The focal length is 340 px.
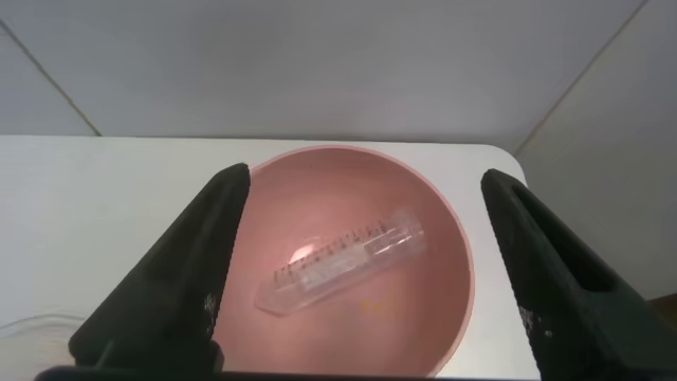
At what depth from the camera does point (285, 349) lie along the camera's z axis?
22.7 centimetres

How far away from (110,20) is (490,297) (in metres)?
0.32

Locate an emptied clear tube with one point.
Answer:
[344, 259]

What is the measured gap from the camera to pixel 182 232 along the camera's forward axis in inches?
3.50

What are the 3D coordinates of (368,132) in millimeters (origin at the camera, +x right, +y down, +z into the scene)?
(30, -56, 315)

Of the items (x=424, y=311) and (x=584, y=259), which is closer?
(x=584, y=259)

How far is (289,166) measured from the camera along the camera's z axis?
22.5cm

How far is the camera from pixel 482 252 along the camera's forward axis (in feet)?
0.89

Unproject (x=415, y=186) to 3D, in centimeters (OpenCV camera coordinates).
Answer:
(5.0, -0.5, 21.7)

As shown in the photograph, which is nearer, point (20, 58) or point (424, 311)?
point (424, 311)

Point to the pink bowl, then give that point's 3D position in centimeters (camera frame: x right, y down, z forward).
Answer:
(444, 229), at (6.5, 2.1, 20.5)

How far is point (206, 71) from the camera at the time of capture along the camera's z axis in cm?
24.9

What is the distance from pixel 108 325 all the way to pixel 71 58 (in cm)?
25.1

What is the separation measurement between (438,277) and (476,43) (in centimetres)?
16.0

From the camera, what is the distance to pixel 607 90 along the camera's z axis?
0.27 meters

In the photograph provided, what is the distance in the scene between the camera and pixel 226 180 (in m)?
0.11

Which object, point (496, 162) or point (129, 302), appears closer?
point (129, 302)

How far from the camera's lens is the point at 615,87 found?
262mm

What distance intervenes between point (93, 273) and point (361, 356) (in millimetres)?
201
